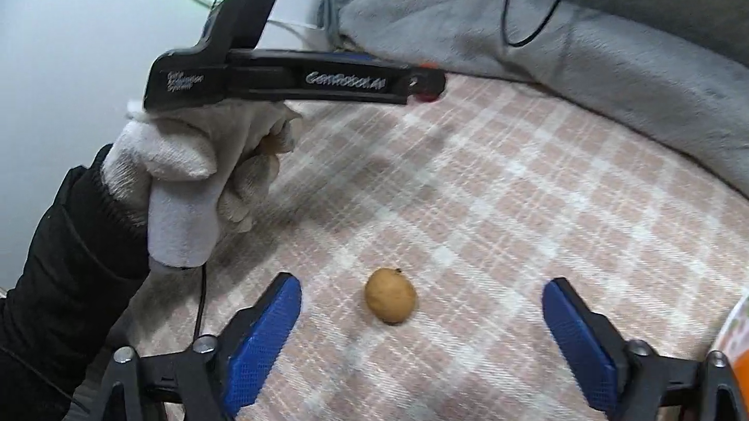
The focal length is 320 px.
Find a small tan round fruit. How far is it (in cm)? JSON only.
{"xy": [389, 295], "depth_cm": 15.6}
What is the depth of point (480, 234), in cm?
18.9
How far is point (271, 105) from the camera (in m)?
0.160
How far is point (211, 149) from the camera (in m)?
0.131
